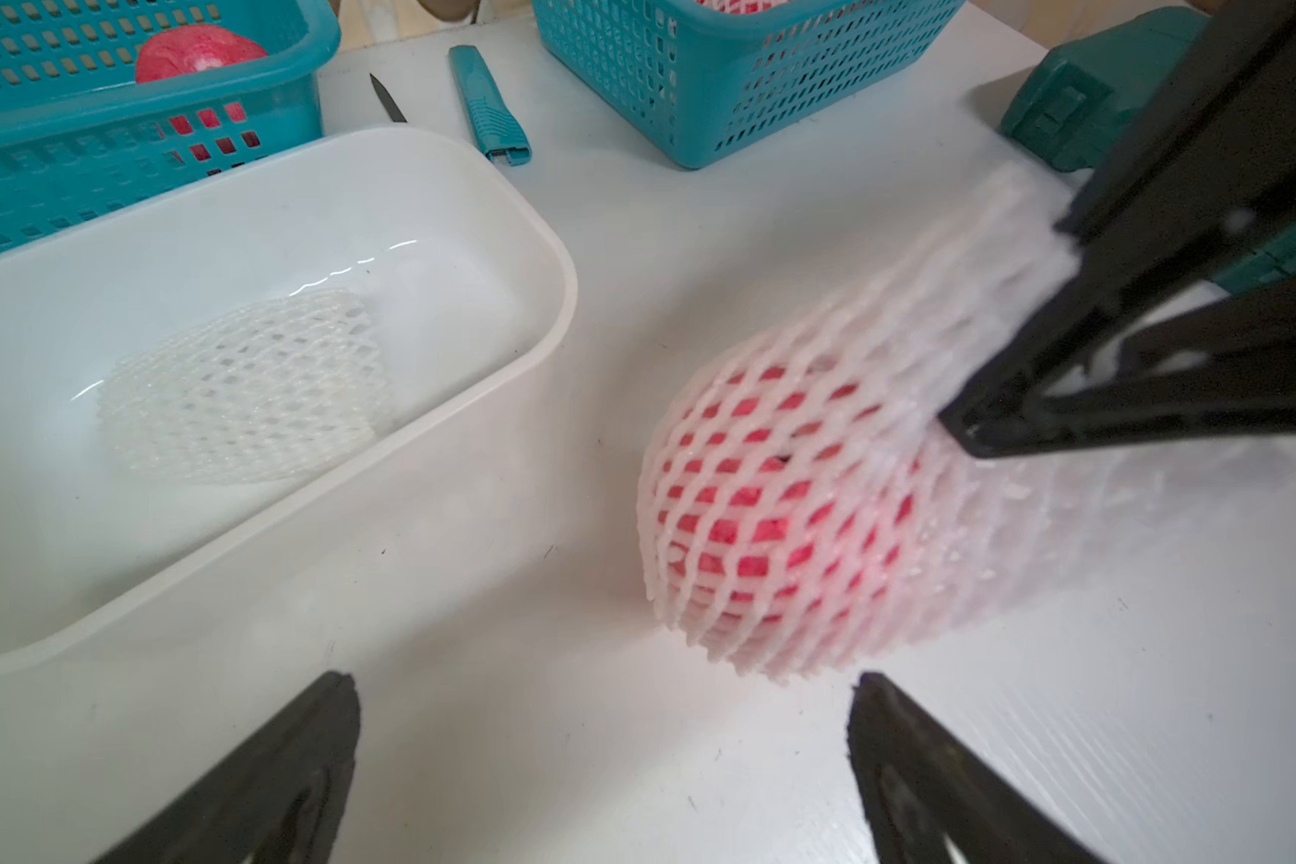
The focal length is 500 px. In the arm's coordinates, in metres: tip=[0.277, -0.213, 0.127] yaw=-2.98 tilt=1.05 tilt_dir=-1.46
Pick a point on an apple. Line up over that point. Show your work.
Apple: at (730, 530)
Going straight down, the gripper lands at: (577, 728)
Error right in the image ≈ 0.033 m
Error up in the image ≈ 0.036 m
Image right, in the arm's axes = (cos(yaw), sin(yaw)) = (cos(-2.98), sin(-2.98)) = (-0.987, -0.161)
Image up, in the arm's axes = (-sin(yaw), cos(yaw)) = (0.161, -0.987)
Move = error right * image right + error up * image up = 0.033 * (-0.987, -0.161) + 0.036 * (0.161, -0.987) = (-0.027, -0.041) m
Goal = tip + move = (0.277, -0.213) + (-0.027, -0.041) = (0.250, -0.254) m
Distance to move = sqrt((-0.027)^2 + (-0.041)^2) = 0.049 m
Lined up before moving (within 0.02 m)? 0.049 >= 0.02, so no
